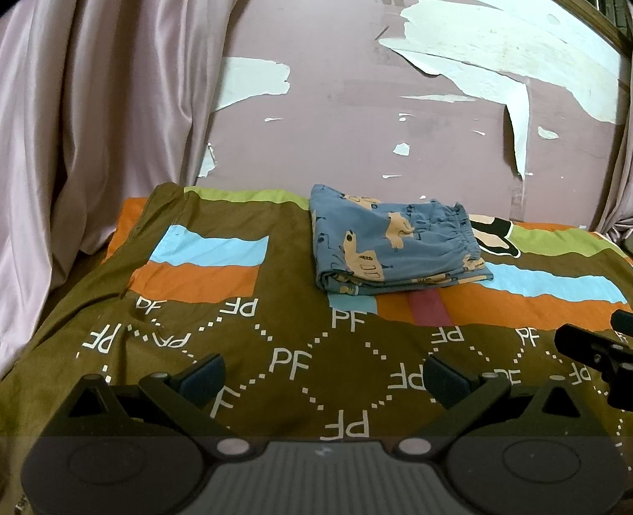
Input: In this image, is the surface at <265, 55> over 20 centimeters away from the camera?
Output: Yes
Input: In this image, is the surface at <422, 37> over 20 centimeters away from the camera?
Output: Yes
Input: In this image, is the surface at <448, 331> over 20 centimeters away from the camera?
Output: Yes
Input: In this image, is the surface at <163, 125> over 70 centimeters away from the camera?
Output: No
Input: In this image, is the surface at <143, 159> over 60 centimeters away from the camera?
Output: No
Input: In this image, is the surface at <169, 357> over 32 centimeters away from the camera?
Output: No
